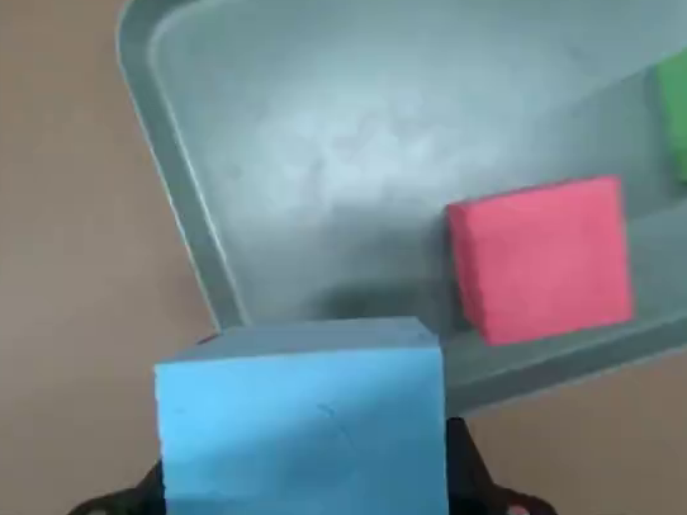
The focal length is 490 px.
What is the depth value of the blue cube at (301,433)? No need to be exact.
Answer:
Approximately 102 millimetres
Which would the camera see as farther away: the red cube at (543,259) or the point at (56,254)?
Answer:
The point at (56,254)
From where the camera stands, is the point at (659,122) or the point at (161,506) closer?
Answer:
The point at (161,506)
